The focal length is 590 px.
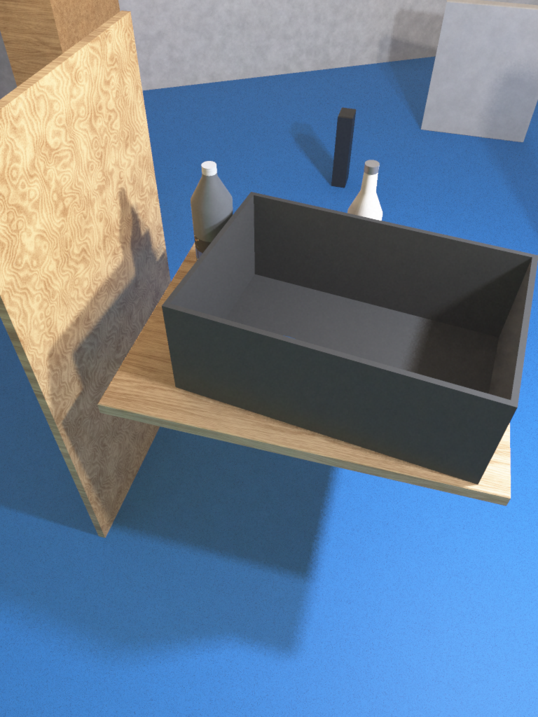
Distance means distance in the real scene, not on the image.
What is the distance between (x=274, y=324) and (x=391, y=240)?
30.8cm

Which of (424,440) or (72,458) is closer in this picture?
(424,440)

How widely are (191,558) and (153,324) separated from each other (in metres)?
0.673

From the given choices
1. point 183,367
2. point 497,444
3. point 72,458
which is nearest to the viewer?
point 497,444

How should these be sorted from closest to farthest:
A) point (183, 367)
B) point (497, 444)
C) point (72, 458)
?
point (497, 444) → point (183, 367) → point (72, 458)

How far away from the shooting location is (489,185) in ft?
9.455

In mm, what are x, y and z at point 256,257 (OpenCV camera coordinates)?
(-29, -239, 1385)

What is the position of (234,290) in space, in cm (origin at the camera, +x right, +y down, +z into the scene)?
(-7.8, -15.4, 131.9)

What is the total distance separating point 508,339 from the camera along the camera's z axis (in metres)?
1.107

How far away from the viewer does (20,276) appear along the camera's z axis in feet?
3.331

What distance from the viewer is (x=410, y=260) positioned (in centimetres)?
123.0

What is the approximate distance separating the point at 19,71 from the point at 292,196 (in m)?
1.273

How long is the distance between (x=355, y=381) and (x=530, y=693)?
0.958m

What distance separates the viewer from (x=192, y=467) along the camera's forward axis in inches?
69.78

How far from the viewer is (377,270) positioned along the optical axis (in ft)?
4.199

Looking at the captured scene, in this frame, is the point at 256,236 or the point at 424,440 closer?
the point at 424,440

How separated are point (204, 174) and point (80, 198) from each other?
24.9cm

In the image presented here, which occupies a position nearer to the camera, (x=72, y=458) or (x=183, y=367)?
(x=183, y=367)

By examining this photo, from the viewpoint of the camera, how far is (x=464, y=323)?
4.234 feet

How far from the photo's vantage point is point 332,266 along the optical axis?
131.9 cm

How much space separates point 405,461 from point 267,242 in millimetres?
587

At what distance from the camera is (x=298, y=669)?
54.87 inches

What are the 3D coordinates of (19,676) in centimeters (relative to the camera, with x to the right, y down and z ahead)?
(-58.6, 74.8, 138.0)
